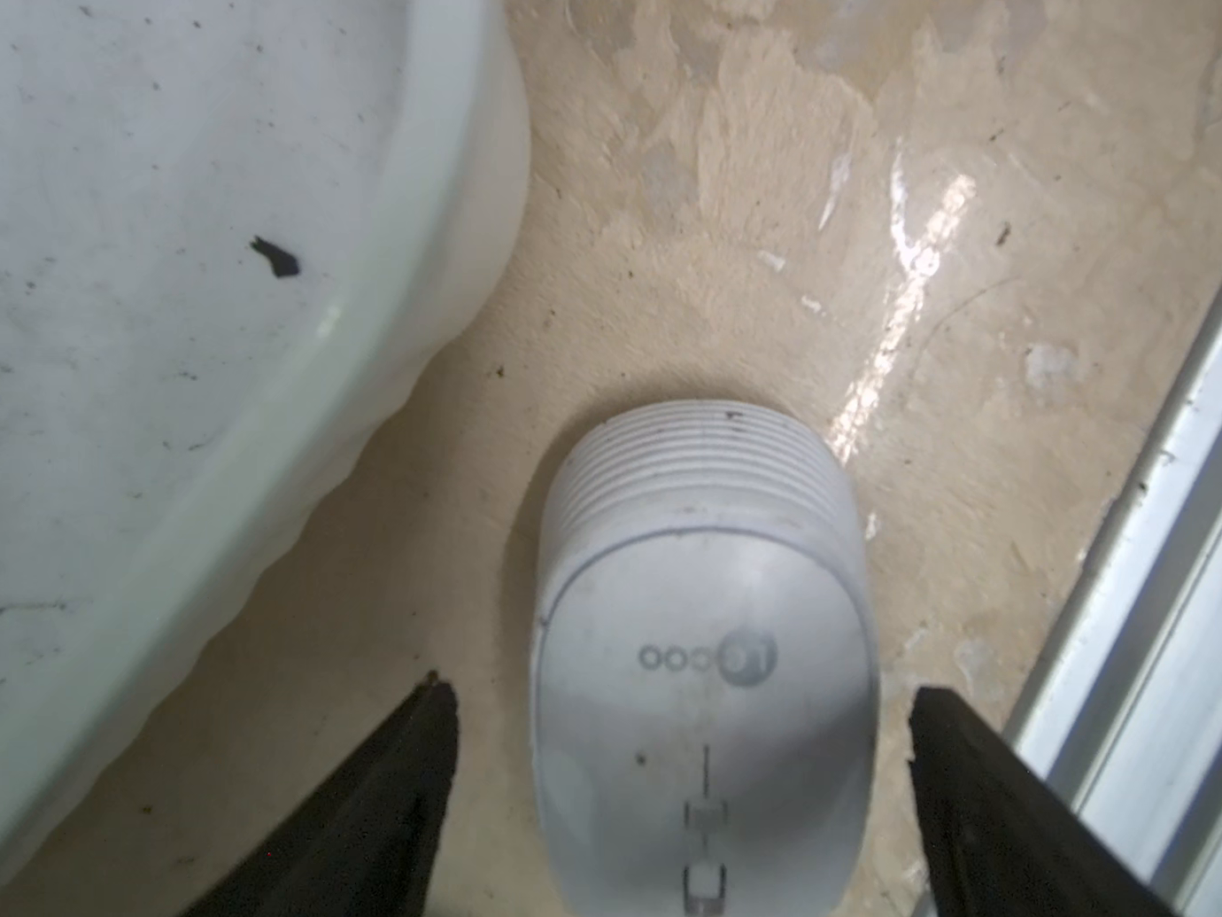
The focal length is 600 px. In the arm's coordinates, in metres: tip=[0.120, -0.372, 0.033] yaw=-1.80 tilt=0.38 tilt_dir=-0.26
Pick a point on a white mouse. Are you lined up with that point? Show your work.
White mouse: at (703, 672)
Spot straight below the gripper: (694, 716)
Offset right in the image ≈ 0.001 m
Offset up in the image ≈ 0.015 m
Image right, in the arm's axes = (cos(yaw), sin(yaw)) = (cos(-1.80), sin(-1.80)) = (-0.227, -0.974)
Image up, in the arm's axes = (-sin(yaw), cos(yaw)) = (0.974, -0.227)
Move = offset right × image right + offset up × image up = 0.001 × (-0.227, -0.974) + 0.015 × (0.974, -0.227) = (0.014, -0.004) m
Goal = tip + move = (0.120, -0.372) + (0.014, -0.004) = (0.134, -0.376) m
Length of the move = √(0.014² + (-0.004)²) = 0.015 m
Lined up (within 0.02 m)? 0.015 < 0.02, so yes
